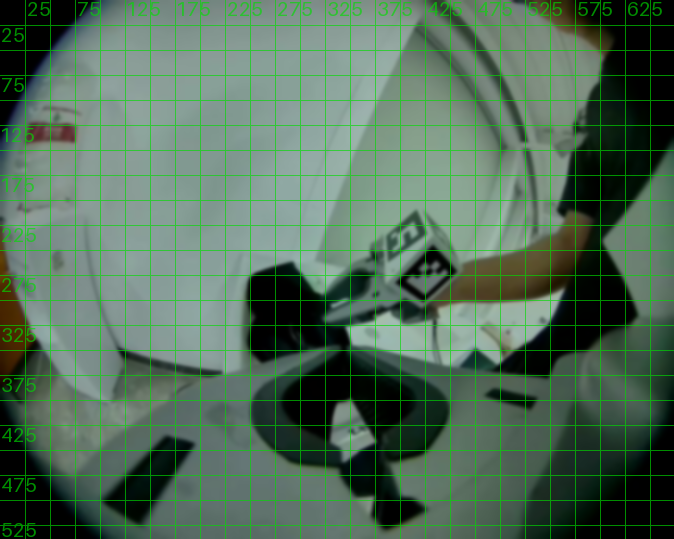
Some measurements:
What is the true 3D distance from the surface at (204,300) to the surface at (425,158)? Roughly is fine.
52 inches

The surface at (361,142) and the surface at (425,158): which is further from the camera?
the surface at (425,158)

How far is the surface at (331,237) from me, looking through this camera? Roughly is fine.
30 inches

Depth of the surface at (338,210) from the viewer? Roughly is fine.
28 inches

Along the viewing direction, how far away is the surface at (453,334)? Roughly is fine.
23 inches

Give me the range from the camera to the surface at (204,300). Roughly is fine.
20 inches

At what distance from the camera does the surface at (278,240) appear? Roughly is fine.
21 inches

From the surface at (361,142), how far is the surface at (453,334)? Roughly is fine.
38 inches

